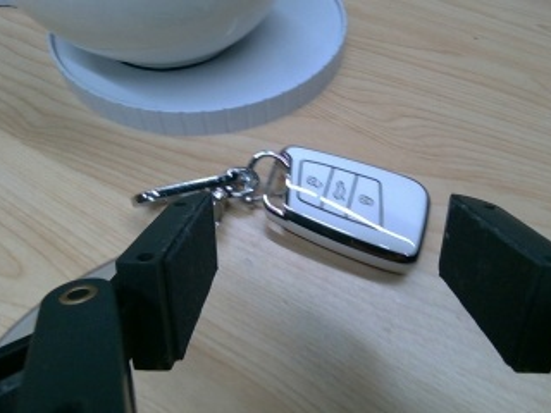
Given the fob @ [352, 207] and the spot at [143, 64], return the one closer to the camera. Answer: the fob @ [352, 207]
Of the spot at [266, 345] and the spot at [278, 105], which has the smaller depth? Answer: the spot at [266, 345]
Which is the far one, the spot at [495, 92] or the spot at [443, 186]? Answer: the spot at [495, 92]
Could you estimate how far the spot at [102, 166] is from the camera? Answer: 17.8 cm
